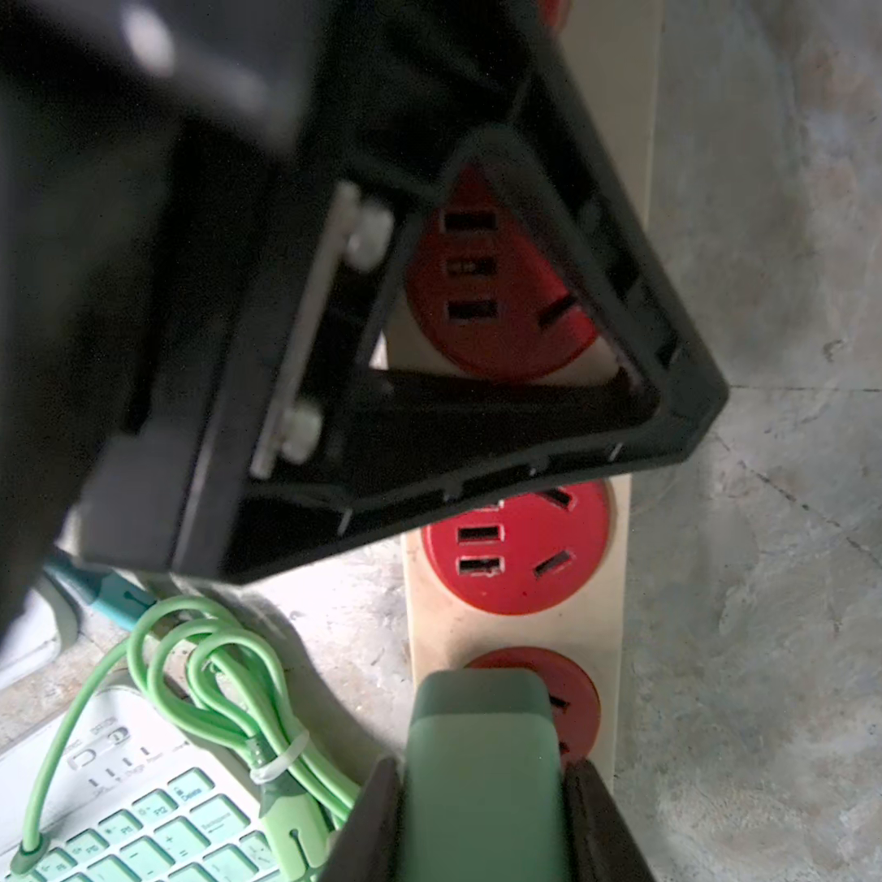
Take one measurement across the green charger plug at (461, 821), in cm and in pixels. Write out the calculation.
True size ≈ 2.4 cm
Opposite edges: (400, 821), (565, 821)
Size in the image = 565 - 400 = 165 px
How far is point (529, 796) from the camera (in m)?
0.081
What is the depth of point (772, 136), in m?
0.112
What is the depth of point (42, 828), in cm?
18.4
